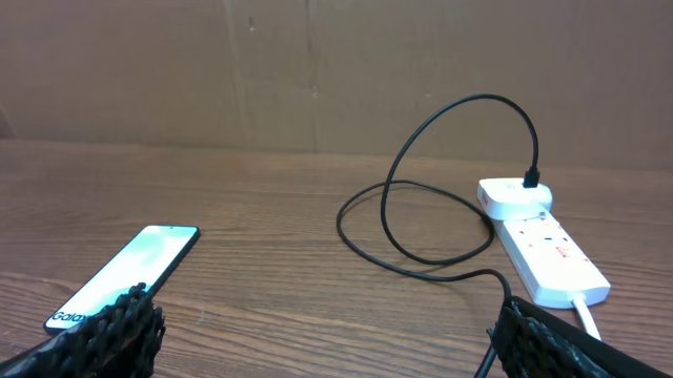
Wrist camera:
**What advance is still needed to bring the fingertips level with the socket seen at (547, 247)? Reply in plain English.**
The axial distance from the jaws to the socket seen at (547, 247) is 213 mm.

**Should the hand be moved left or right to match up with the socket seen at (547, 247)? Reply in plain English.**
To reach the socket seen at (547, 247), the hand has to go right.

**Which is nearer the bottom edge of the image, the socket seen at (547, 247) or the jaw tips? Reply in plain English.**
The jaw tips are closer to the bottom edge than the socket seen at (547, 247).

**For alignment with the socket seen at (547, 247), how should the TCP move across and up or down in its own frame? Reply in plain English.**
Aligning the claw with the socket seen at (547, 247) in the gripper's frame takes 212 mm to the right and 124 mm down.

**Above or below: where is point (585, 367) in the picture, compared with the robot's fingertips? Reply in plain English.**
Point (585, 367) appears below the robot's fingertips in the picture.

